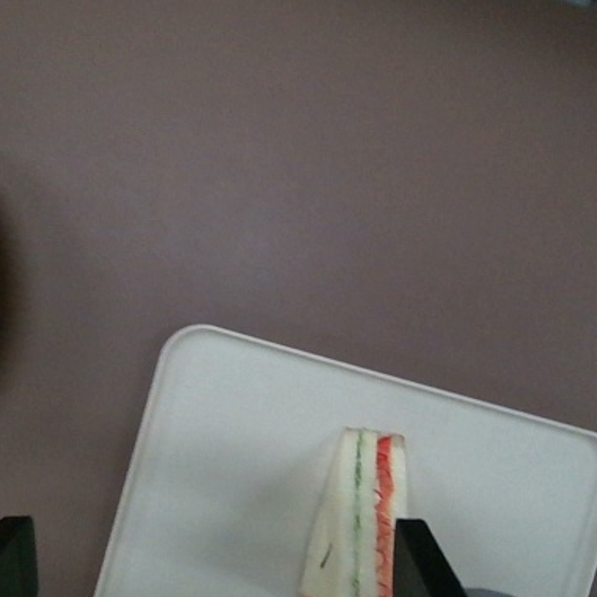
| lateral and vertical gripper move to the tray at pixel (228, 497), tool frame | left: 15 millimetres / down: 130 millimetres |
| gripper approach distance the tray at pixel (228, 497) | 301 millimetres |
